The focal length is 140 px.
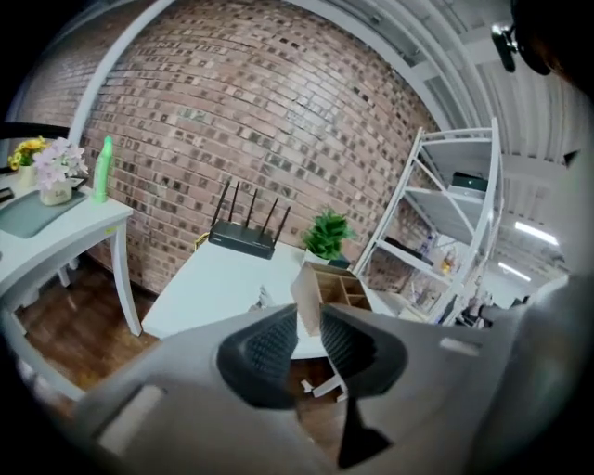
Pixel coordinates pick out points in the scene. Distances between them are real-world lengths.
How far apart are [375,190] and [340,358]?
95.4 centimetres

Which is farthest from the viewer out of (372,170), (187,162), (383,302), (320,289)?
(383,302)

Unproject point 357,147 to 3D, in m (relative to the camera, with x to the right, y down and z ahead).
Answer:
(0.331, -0.512, 0.701)

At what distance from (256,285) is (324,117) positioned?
2.745 ft

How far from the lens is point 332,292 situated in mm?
385

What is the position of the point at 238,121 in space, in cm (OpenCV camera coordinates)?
(-28.8, -53.2, 51.4)

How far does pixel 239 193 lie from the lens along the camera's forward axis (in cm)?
63.5

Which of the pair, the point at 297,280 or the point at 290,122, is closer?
the point at 297,280

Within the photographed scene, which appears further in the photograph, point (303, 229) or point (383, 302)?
point (383, 302)

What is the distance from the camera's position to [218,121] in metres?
0.485

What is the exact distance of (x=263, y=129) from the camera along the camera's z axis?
557 mm

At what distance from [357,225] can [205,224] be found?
89.2cm

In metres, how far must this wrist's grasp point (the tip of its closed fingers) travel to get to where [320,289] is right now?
0.288

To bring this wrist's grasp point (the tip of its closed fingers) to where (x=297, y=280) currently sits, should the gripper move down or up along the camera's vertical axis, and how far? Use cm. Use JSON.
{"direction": "down", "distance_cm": 7.7}

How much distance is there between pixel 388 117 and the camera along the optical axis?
26.31 inches

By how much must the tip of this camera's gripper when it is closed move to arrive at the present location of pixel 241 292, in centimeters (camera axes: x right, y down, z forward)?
(-15.5, 8.9, 20.9)

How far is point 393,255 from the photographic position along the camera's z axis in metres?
1.075

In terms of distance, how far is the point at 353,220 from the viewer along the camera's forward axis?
33.54 inches

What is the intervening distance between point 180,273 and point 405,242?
57.12 inches

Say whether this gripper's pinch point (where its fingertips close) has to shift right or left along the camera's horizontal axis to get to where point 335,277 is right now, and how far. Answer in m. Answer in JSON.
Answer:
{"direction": "right", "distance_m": 0.088}

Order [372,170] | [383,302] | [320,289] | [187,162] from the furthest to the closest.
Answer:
[383,302] > [372,170] > [187,162] > [320,289]

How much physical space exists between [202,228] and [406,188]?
49.62 inches

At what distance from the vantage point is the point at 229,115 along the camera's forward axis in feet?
1.603

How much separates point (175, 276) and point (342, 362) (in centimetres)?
36.1

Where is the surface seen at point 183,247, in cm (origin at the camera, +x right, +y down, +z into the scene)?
(-64.0, 6.2, 63.0)

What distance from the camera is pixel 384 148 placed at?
0.741 meters
